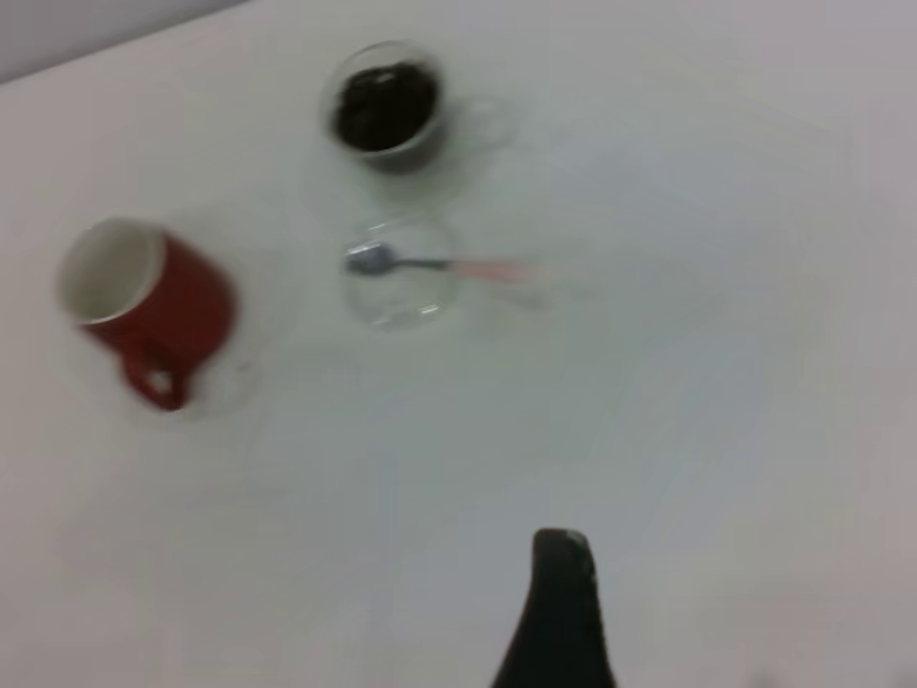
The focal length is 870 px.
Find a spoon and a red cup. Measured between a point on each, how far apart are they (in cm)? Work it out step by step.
Spoon: pixel (437, 265), depth ≈ 57.5 cm
Red cup: pixel (151, 308), depth ≈ 54.4 cm
Offset in the image plane ≈ 18.0 cm
Depth offset = 57.5 - 54.4 = 3.1 cm
Total distance = √(offset in the image plane² + depth offset²) = √(18.0² + 3.1²) = 18.3 cm
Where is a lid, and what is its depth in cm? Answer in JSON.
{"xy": [403, 280], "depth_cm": 58.0}
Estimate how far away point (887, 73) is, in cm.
53.6
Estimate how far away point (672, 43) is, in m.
0.59
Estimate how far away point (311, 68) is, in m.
0.67
